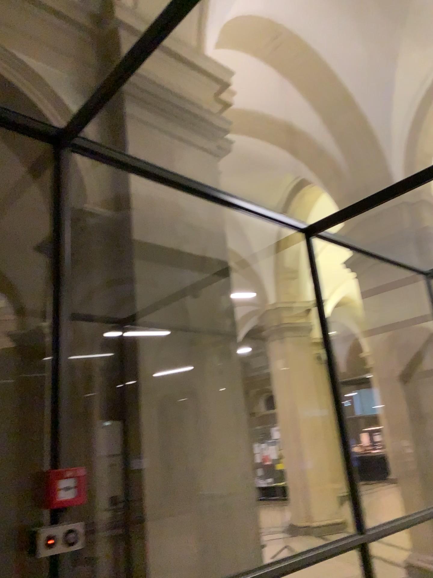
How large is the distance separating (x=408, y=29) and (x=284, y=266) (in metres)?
1.81

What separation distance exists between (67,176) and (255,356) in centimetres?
174

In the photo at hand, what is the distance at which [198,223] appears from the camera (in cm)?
332

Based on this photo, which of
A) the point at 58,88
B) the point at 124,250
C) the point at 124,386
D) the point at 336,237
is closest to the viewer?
the point at 58,88

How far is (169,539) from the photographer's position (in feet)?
8.29

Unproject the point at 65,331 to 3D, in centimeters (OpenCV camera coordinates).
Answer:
(-92, 30, 293)

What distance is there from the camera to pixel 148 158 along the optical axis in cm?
262

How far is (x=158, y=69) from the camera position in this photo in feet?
6.57

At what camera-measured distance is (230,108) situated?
2326 millimetres

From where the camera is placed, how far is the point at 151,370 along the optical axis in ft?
9.27

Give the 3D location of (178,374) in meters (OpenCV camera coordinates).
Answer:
(-0.22, 0.54, 2.81)

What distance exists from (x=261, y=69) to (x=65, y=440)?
85.7 inches

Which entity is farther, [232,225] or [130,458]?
[232,225]

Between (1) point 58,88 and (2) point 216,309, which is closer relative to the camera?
(1) point 58,88

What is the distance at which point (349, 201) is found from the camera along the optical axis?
3.36 m

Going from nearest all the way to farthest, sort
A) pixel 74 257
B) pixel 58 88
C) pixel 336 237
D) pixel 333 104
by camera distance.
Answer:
pixel 58 88, pixel 333 104, pixel 74 257, pixel 336 237

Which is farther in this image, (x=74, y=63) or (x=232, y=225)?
(x=232, y=225)

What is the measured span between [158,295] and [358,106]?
62.3 inches

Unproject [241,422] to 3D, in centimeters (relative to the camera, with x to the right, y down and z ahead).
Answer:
(16, 87, 299)

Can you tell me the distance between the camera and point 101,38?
188 cm

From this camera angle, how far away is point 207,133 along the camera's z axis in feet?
8.25

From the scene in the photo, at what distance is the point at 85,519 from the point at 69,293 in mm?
1317

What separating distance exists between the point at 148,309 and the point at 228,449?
98 cm
